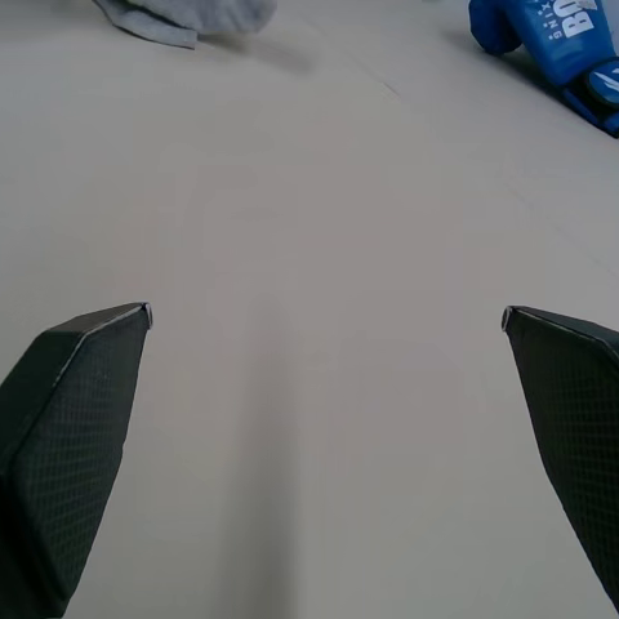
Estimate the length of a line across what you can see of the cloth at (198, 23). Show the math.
Physical size: about 12.1 cm
Edges: (112, 23), (266, 23)
Size in the image = 266 - 112 = 154 px
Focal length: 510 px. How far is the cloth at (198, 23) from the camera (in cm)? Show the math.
Distance = focal length * physical size / size in the image = 510 * 12.1 / 154 = 40.1 cm
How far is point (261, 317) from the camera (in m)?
0.201
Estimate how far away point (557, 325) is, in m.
0.082
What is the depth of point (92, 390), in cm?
7.3
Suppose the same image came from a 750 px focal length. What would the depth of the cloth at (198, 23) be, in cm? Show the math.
Distance = focal length * physical size / size in the image = 750 * 12.1 / 154 = 58.9 cm
